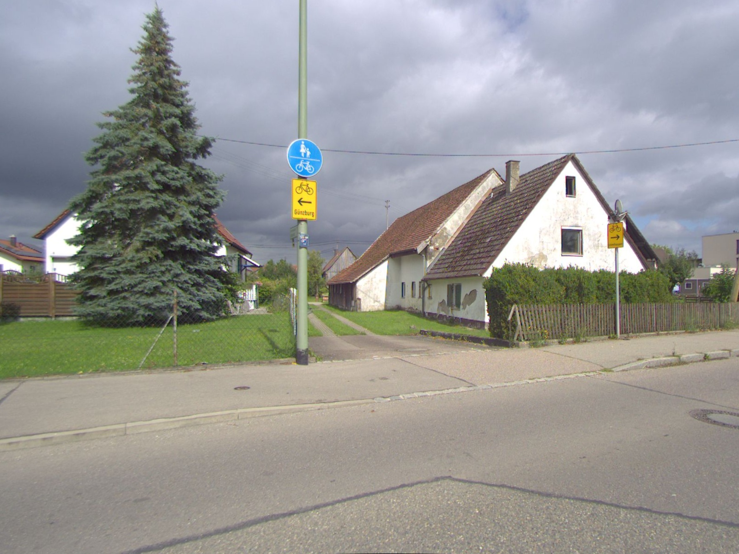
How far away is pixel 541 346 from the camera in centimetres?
959

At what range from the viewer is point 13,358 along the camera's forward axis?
32.5 ft

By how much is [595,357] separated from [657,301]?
6.17 meters

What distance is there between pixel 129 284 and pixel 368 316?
11.2m

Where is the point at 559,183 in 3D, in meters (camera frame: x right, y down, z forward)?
(8.40, -3.97, 19.70)

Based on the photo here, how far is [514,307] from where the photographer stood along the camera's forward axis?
10088 mm

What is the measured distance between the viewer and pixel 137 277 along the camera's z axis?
1735 cm

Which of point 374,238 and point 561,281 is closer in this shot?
point 561,281

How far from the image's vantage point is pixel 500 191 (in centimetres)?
2399

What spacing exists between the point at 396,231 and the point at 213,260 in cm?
1912

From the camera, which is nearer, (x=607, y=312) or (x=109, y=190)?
(x=607, y=312)

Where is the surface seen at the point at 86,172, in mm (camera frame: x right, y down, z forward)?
(-11181, -3962, 18706)

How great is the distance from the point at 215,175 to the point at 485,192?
49.0 feet

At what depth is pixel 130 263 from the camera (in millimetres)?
17305

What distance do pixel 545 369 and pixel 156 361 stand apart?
23.9 feet

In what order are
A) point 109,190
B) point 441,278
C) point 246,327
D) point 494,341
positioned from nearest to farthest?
point 494,341
point 246,327
point 109,190
point 441,278

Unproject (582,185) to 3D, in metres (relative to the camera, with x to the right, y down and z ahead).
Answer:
(9.58, -3.93, 19.97)

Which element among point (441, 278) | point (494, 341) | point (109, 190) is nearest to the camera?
point (494, 341)

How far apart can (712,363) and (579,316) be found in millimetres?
3288

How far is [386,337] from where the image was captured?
43.4 feet

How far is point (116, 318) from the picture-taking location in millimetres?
20269

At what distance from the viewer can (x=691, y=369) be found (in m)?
7.47

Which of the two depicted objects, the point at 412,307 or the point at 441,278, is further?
the point at 412,307
